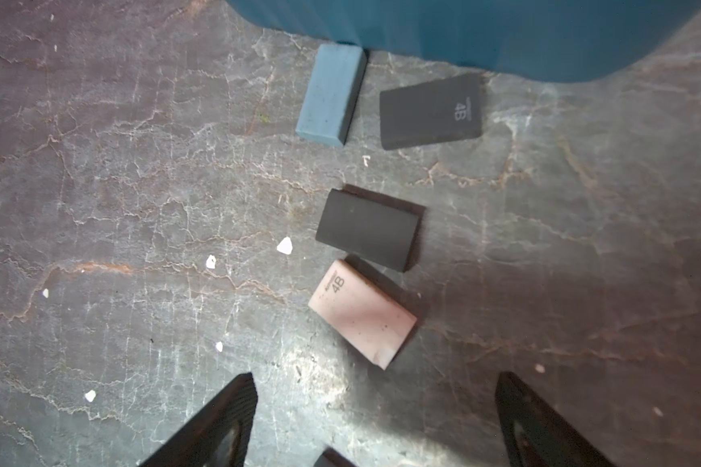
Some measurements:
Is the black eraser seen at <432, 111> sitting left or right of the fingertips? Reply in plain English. The black eraser seen at <432, 111>? right.
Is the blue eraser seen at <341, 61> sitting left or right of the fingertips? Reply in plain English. The blue eraser seen at <341, 61>? left.
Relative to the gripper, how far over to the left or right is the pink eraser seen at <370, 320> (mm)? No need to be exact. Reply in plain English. I'd say 3 millimetres left.
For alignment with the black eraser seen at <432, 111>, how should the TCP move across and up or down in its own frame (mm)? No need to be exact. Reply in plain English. Move 24 millimetres right and 81 millimetres up.
